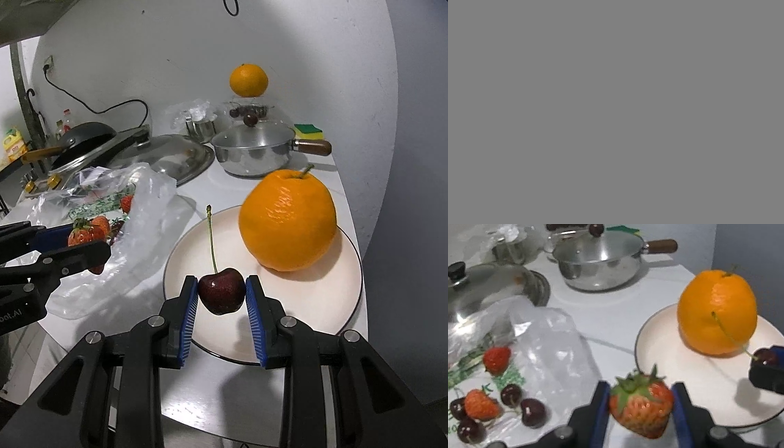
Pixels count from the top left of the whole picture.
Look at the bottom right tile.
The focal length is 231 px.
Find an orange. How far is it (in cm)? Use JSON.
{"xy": [716, 313], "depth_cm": 21.5}
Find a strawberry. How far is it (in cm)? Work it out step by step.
Pixel: (641, 409)
Edge pixels: (613, 417), (672, 395)
Size in pixels = sqrt((672 - 613)**2 + (417 - 395)**2) = 63 px
Physical size ~ 3.0 cm
Depth = focal length * physical size / size in pixels = 231 * 3.0 / 63 = 11.0 cm
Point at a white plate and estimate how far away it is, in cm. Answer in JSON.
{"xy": [659, 341], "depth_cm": 27.3}
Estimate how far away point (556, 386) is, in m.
0.205
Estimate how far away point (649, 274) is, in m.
0.440
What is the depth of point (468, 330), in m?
0.218
